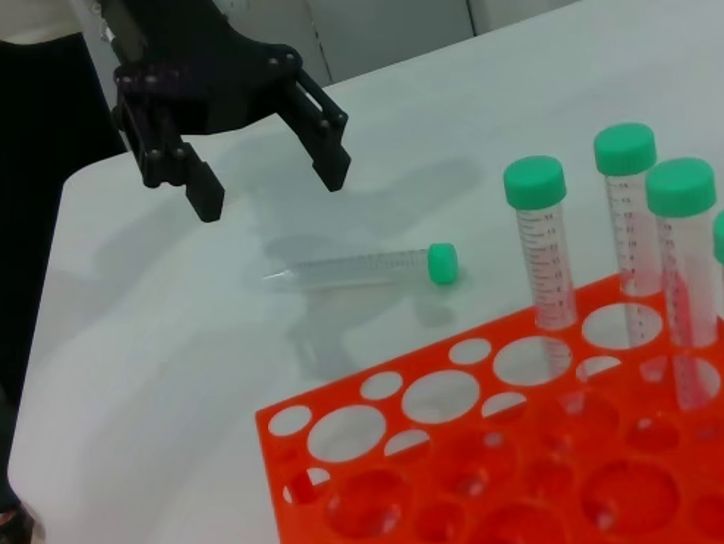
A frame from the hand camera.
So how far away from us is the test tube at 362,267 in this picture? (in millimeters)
about 540 mm
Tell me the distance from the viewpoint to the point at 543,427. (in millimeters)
about 327 mm
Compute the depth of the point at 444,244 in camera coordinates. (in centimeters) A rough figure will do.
about 51 cm
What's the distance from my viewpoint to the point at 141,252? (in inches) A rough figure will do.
about 25 in
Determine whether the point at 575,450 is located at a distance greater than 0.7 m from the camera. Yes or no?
no
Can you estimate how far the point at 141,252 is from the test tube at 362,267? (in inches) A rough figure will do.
about 7 in
